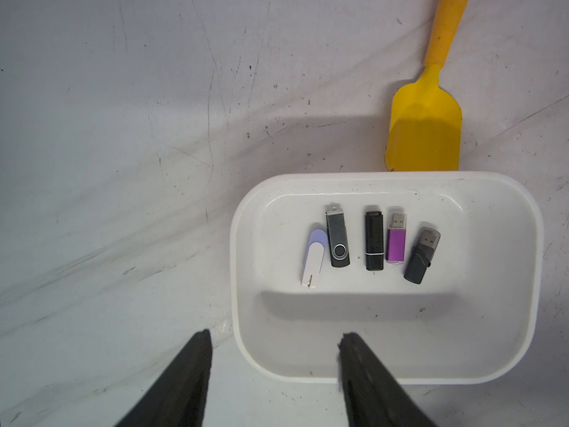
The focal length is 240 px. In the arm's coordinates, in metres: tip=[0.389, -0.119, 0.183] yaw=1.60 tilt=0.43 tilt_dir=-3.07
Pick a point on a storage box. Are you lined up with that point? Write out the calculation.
Storage box: pixel (531, 280)
Going straight down, the gripper lands at: (282, 253)
Offset right in the image ≈ 0.200 m
Offset up in the image ≈ -0.007 m
Image right, in the arm's axes = (cos(yaw), sin(yaw)) = (cos(1.60), sin(1.60)) = (-0.029, 1.000)
Image up, in the arm's axes = (-sin(yaw), cos(yaw)) = (-1.000, -0.029)
Move = offset right × image right + offset up × image up = 0.200 × (-0.029, 1.000) + (-0.007) × (-1.000, -0.029) = (0.001, 0.200) m
Target = tip + move = (0.389, -0.119) + (0.001, 0.200) = (0.390, 0.081) m
Length of the move = √(0.001² + 0.200²) = 0.200 m
Lined up (within 0.02 m)? 0.200 ≥ 0.02, so no
